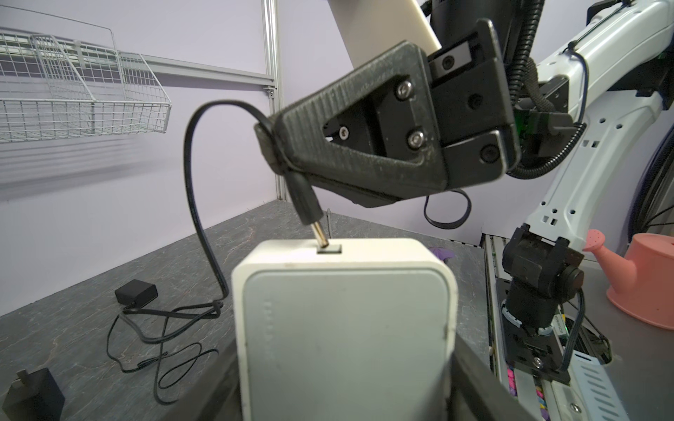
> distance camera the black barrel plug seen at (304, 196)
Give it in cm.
7.8 cm, roughly.
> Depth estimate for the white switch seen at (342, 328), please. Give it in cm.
It's roughly 7.1 cm from the lens.
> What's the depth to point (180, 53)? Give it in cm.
Depth: 56.8 cm.
